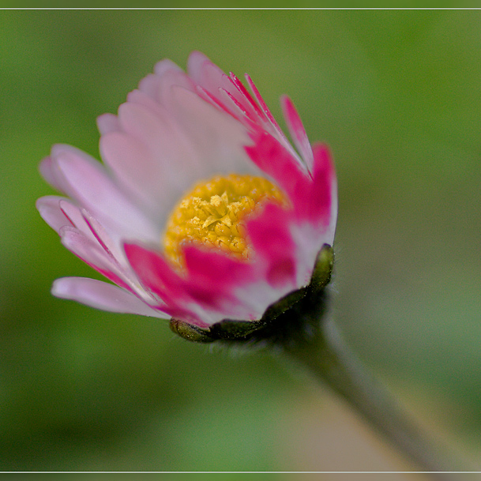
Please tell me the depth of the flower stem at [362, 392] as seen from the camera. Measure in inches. 1.9
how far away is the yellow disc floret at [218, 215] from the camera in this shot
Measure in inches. 1.8
